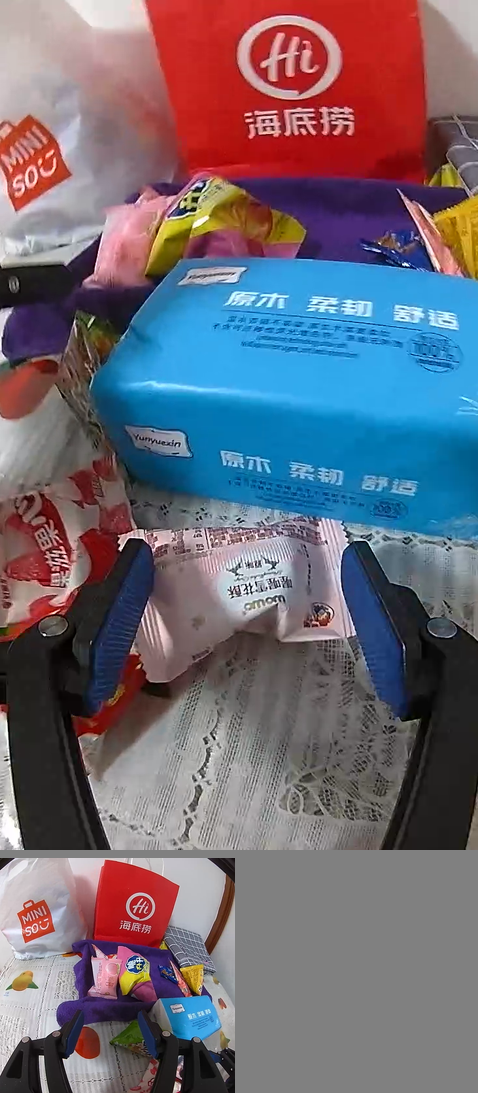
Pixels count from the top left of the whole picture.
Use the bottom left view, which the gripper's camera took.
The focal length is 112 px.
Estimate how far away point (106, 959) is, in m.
0.198
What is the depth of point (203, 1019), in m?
0.133
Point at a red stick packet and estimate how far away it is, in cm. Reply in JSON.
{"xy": [181, 982], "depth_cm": 25.6}
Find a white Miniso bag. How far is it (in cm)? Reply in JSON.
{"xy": [37, 910], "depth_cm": 16.7}
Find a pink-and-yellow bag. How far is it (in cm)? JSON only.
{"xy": [135, 973], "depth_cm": 18.5}
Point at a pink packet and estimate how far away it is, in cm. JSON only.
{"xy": [104, 978], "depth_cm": 18.7}
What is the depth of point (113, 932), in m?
0.292
